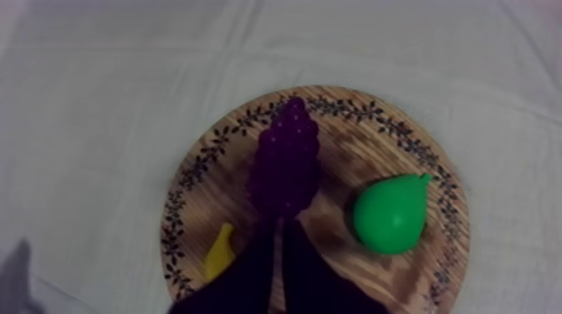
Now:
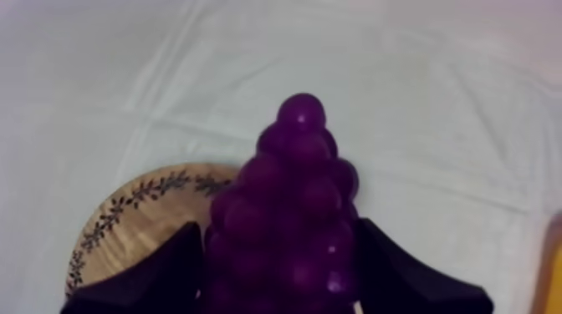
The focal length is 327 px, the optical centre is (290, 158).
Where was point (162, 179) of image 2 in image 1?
[271, 104]
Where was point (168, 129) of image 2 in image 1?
[268, 59]
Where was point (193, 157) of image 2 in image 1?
[299, 82]
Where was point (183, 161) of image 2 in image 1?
[289, 86]
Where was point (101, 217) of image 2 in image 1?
[202, 150]
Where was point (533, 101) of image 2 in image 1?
out of view
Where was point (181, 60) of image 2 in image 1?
out of view
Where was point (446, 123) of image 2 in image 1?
[510, 52]
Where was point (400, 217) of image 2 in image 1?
[488, 129]
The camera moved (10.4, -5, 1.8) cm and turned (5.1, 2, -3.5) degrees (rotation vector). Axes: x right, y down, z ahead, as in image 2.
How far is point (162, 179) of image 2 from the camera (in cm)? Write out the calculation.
Match in image 1: (271, 104)
Lens distortion: too large to triangulate
Estimated depth ≈ 31.9 cm
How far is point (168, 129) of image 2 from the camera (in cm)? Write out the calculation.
Match in image 1: (268, 59)
Lens distortion: too large to triangulate
Estimated depth ≈ 34.3 cm
